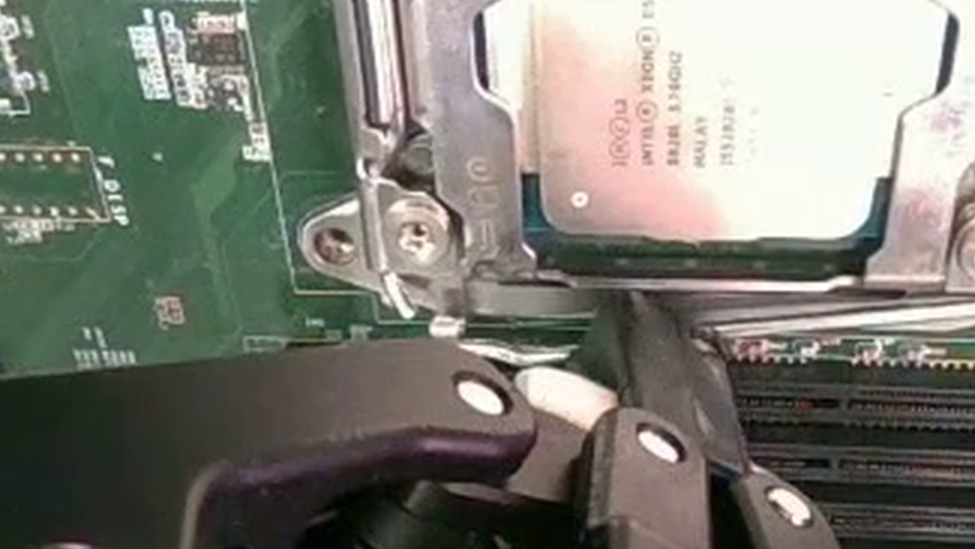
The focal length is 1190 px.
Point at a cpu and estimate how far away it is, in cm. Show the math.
Pixel: (727, 46)
Opposite edges: (526, 41), (943, 41)
Span in pixels = 943 - 526 = 417 px
True span: about 4.5 cm
Depth = focal length * true span / span in pixels = 1190 * 4.5 / 417 = 12.8 cm
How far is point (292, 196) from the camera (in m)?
0.154
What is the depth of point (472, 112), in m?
0.137
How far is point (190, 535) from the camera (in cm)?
7.8
